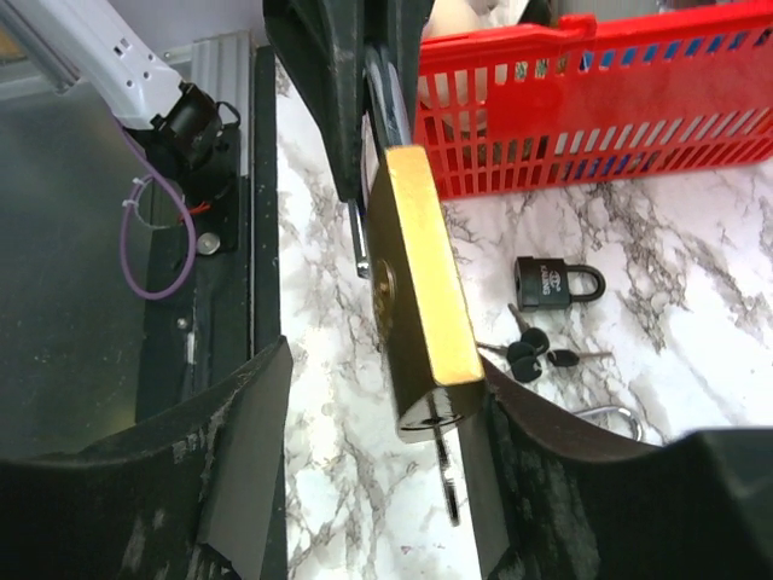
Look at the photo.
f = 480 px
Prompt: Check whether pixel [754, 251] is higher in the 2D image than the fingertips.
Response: Yes.

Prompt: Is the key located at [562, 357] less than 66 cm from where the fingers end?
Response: yes

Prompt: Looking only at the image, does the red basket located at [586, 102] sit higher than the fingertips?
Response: Yes.

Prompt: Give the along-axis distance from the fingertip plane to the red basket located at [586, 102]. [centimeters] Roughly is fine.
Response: Close to 30 cm.

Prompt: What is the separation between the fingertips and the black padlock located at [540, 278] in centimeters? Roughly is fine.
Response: approx 36 cm

